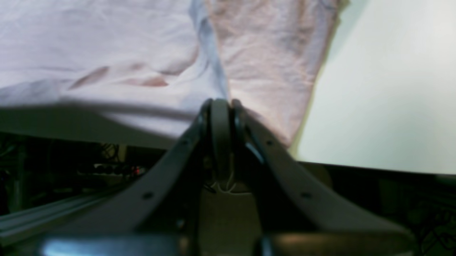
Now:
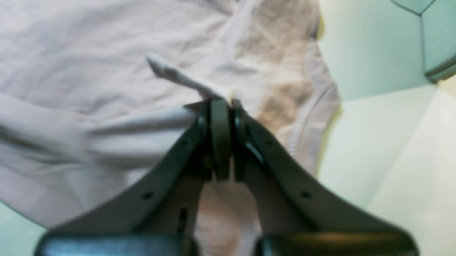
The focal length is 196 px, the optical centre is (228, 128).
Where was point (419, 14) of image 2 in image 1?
out of view
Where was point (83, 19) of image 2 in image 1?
out of view
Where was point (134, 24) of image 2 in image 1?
out of view
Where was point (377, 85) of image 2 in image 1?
out of view
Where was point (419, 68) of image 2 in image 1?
out of view
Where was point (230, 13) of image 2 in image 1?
out of view
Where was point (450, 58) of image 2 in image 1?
out of view
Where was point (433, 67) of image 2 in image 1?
out of view
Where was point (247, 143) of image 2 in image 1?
on the gripper
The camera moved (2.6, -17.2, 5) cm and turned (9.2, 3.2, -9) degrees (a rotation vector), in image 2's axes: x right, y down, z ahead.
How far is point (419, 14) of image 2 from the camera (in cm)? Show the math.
In image 1: out of view, so can't triangulate
Estimated depth ≈ 25.6 cm
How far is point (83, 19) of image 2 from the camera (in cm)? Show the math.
In image 1: out of view, so can't triangulate
Estimated depth ≈ 21.4 cm
